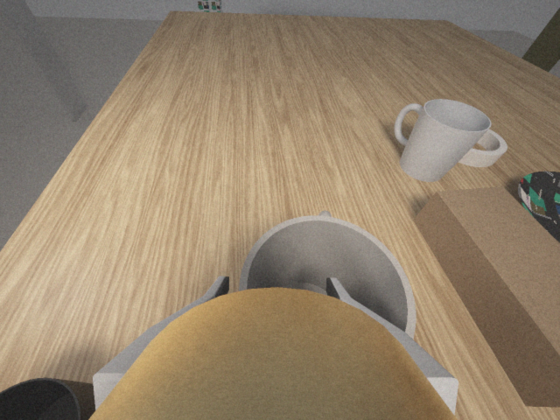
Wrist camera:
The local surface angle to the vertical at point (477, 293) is 0°.
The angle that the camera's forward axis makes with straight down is 39°.
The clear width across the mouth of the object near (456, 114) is 77 mm.
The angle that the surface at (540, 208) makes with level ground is 0°.
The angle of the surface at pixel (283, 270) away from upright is 3°.
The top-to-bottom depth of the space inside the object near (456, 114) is 87 mm.
